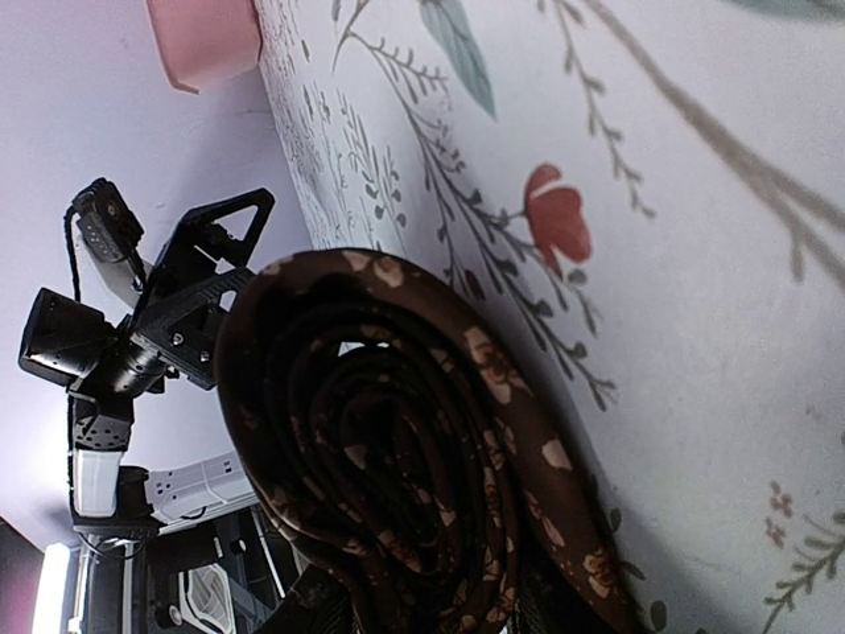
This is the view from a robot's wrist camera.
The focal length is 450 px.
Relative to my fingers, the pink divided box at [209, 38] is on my left.
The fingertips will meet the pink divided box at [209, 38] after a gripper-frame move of 6.8 inches to the left, 6.5 inches up and 11.5 inches forward.
